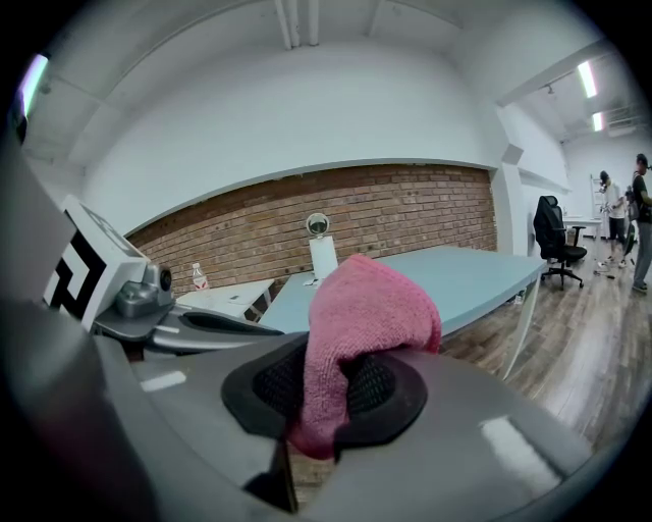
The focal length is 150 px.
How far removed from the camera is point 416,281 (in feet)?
1.774

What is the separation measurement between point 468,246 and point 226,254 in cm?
205.3

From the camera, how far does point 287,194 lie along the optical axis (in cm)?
100.2

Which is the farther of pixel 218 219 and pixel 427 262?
pixel 218 219

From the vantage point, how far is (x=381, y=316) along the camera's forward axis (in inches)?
3.12

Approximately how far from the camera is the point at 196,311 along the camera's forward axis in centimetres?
11.0

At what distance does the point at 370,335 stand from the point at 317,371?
0.034 m

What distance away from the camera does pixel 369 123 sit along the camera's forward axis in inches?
33.10

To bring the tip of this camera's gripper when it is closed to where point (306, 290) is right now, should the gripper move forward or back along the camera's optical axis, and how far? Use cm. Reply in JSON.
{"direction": "forward", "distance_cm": 58.6}

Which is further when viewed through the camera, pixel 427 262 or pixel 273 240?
pixel 273 240

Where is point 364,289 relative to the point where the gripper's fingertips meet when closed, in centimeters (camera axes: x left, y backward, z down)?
(-2.9, 1.2, -3.3)

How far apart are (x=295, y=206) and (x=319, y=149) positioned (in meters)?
0.404

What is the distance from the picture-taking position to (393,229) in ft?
3.520

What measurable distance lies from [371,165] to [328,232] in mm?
593

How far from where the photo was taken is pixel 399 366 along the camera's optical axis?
0.055 meters

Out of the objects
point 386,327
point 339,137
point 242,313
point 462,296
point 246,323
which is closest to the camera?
point 386,327

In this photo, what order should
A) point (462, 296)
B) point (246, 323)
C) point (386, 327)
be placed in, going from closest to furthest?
1. point (386, 327)
2. point (246, 323)
3. point (462, 296)

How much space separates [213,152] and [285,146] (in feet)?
1.744

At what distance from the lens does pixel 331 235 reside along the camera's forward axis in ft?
3.457

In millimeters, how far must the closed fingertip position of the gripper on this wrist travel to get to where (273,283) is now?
1055

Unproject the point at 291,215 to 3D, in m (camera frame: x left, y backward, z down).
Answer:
(0.257, -1.023, -0.285)

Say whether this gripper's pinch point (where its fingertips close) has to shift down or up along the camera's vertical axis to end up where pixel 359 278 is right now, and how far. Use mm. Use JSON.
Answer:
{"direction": "up", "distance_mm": 38}

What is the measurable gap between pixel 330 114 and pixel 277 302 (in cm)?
119.0

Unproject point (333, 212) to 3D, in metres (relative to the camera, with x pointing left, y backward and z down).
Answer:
(-0.032, -1.036, -0.307)

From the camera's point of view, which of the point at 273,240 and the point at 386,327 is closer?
the point at 386,327

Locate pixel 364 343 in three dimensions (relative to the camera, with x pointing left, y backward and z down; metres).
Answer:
(-0.017, -0.069, 0.043)

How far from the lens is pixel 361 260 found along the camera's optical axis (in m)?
0.111
